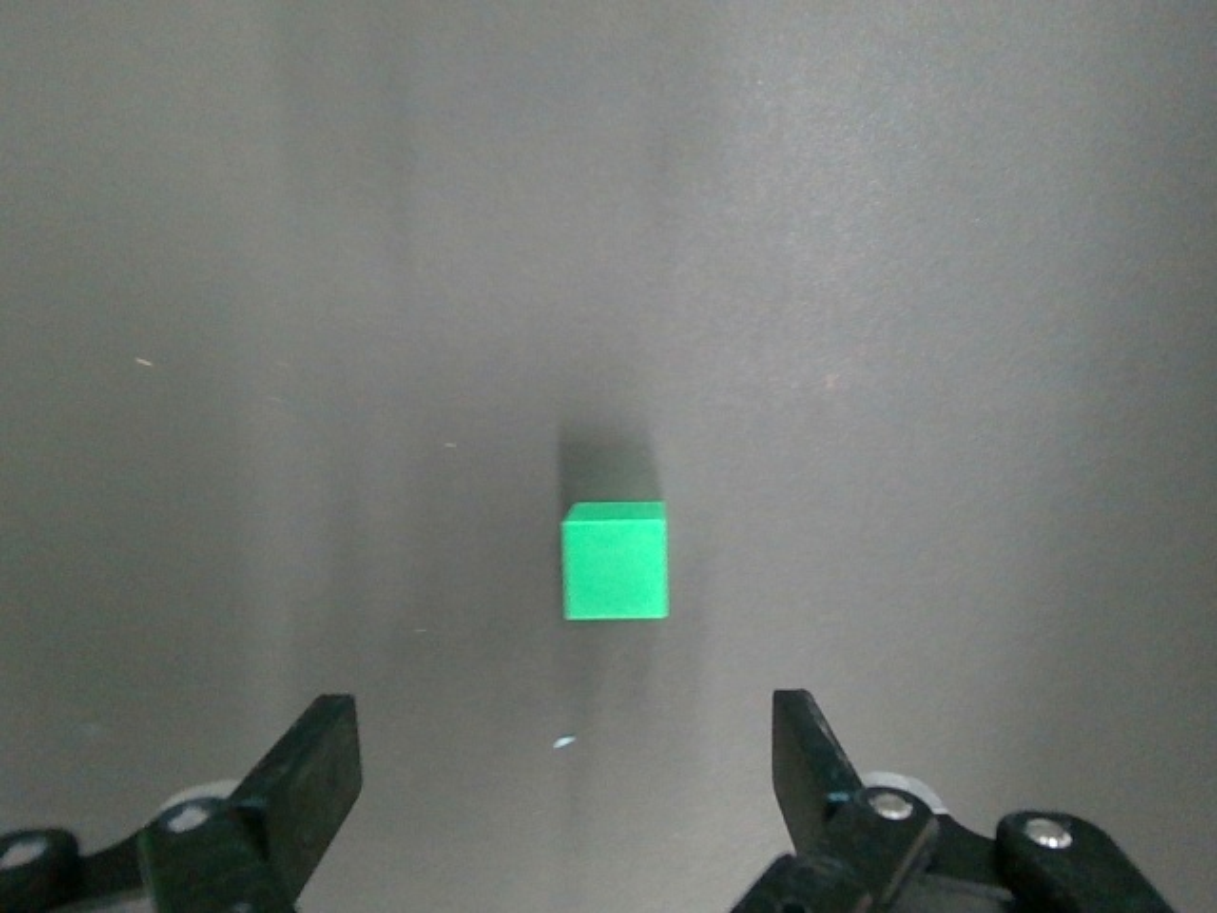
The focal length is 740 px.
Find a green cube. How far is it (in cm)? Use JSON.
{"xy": [615, 541], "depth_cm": 25.1}
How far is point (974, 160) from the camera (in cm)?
25.9
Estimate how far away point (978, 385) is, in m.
0.27
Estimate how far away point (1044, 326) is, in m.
0.27
